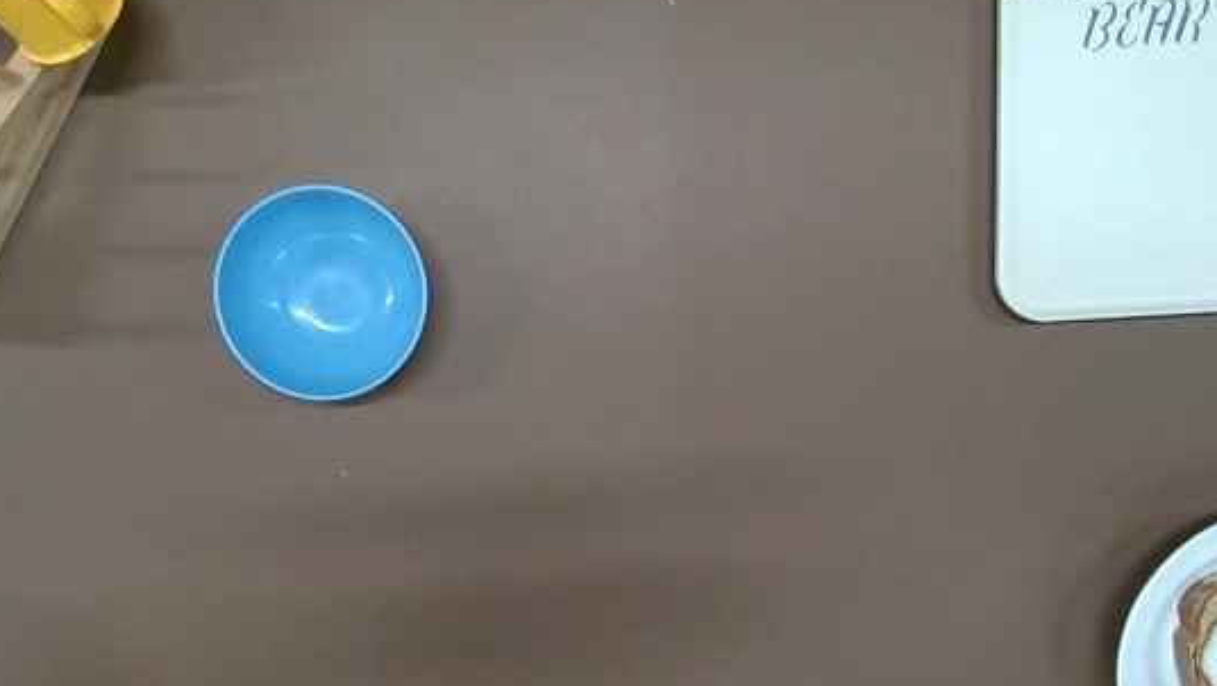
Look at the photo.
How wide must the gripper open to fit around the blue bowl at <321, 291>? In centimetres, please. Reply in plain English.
To fit around the blue bowl at <321, 291>, the fingers should spread 13.5 centimetres.

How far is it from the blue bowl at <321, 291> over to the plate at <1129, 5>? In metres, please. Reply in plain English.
Measured point to point, the blue bowl at <321, 291> and the plate at <1129, 5> are 0.570 metres apart.

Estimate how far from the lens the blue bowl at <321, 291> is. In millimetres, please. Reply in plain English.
The depth of the blue bowl at <321, 291> is 591 millimetres.

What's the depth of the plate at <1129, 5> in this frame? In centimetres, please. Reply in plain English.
Relative to the camera, the plate at <1129, 5> sits at a depth of 57.7 centimetres.

